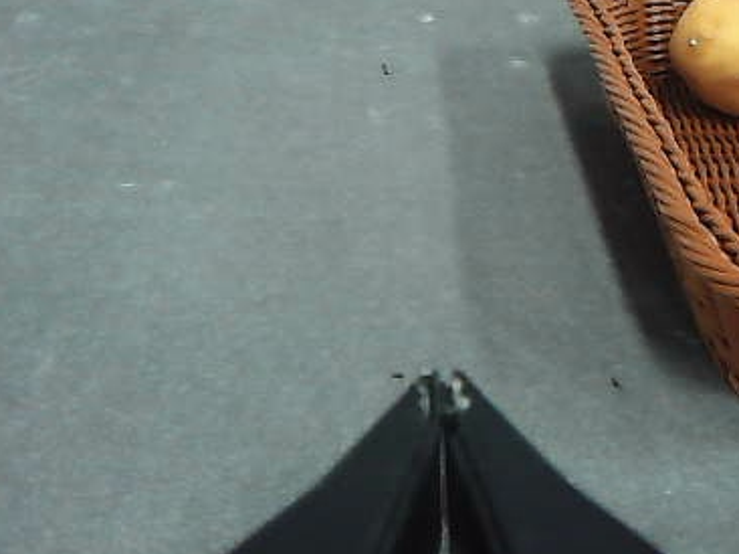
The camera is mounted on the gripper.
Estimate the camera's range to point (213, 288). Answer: 13 inches
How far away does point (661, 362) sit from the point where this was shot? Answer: 12 inches
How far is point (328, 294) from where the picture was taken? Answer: 13 inches
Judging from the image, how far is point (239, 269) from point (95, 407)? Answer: 3 inches
